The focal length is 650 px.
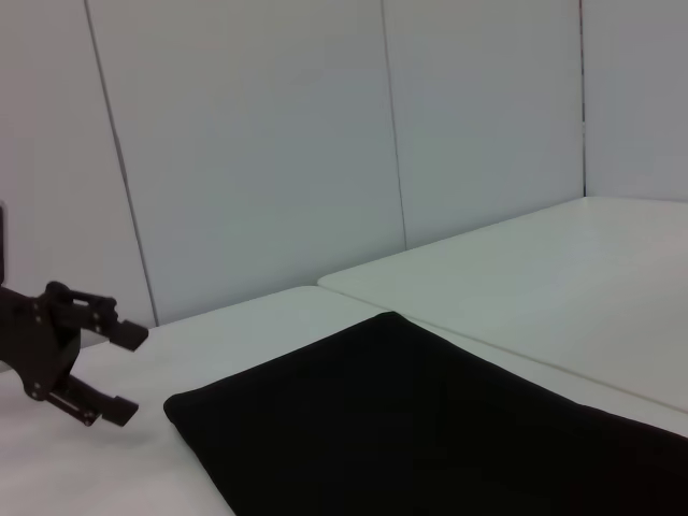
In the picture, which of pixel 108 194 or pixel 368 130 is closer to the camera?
pixel 108 194

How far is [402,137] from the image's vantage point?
0.956 meters

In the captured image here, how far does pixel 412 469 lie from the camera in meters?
0.428

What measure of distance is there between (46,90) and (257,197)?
271 millimetres

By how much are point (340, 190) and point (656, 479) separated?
61.1 centimetres

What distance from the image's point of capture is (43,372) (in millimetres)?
481

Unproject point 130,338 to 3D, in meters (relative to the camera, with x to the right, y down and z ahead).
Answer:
(-0.166, 0.059, 0.492)

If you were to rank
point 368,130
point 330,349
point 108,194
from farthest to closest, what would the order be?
point 368,130
point 108,194
point 330,349

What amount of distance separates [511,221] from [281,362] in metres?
0.605

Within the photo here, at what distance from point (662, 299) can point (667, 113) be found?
19.12 inches

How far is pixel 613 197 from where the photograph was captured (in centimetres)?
116.4

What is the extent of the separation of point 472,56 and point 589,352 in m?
0.576

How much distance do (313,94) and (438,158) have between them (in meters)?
0.237

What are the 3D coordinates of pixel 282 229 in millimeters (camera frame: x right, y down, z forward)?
(-93, -41, 881)

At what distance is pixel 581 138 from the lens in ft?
3.801

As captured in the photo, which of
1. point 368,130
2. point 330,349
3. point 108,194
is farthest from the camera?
point 368,130

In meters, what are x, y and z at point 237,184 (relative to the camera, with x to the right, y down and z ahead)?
(-0.146, -0.096, 0.835)

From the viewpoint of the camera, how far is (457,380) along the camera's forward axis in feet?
1.783

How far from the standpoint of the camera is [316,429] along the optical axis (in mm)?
493

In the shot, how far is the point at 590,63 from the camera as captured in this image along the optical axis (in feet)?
3.647

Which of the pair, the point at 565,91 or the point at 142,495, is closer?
the point at 142,495

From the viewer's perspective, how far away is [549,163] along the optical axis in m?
1.133

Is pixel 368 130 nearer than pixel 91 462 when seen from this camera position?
No
